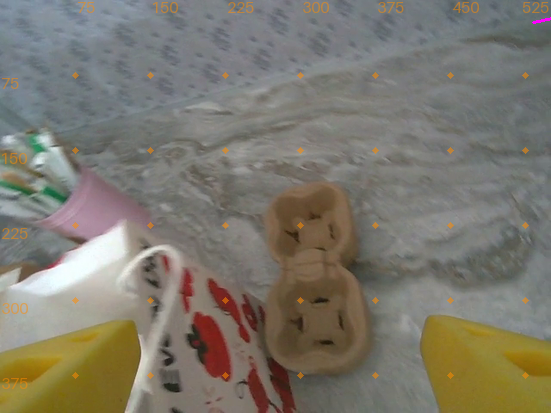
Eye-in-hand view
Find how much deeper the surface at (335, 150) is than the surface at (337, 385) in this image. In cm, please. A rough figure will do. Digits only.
16
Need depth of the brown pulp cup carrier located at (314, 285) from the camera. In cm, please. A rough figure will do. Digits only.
37
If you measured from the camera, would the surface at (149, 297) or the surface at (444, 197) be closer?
surface at (149, 297)
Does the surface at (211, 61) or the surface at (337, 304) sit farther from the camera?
surface at (211, 61)
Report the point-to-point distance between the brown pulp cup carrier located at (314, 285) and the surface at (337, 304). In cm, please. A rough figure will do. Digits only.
4
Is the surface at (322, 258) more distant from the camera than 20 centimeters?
Yes
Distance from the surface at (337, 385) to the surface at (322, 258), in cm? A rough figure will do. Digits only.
15
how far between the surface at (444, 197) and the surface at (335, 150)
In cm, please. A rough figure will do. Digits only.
18
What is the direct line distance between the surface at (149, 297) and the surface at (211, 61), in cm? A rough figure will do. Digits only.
58
